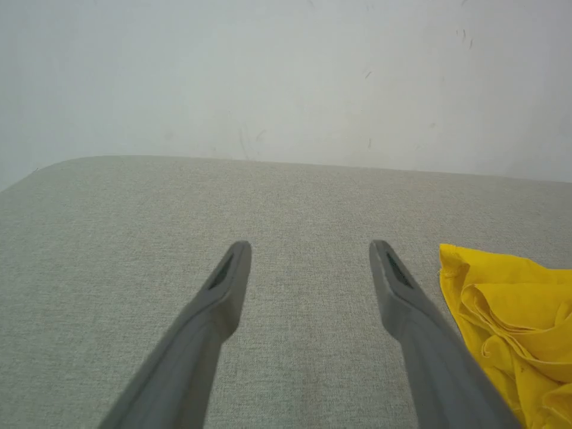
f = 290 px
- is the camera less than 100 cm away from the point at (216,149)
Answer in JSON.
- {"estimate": true}
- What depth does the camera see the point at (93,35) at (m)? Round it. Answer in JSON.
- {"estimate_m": 0.51}
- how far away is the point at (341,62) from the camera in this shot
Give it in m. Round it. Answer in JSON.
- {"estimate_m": 0.52}
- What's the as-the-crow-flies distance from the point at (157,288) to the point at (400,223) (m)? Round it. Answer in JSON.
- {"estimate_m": 0.23}
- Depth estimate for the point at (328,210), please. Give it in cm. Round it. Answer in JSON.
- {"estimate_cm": 32}
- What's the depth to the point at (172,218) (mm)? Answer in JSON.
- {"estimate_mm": 315}
